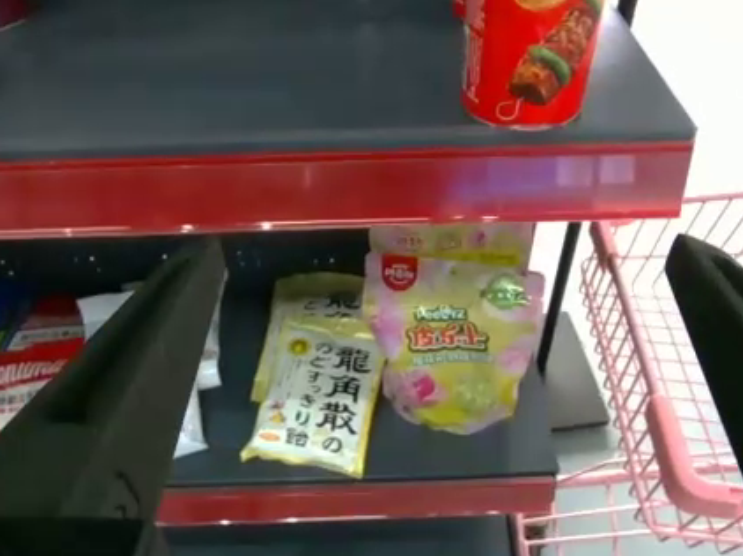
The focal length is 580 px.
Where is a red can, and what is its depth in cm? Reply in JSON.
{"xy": [530, 37], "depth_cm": 25.9}
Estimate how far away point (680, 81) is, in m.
2.231
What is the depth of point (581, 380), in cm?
121.7
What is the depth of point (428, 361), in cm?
58.3
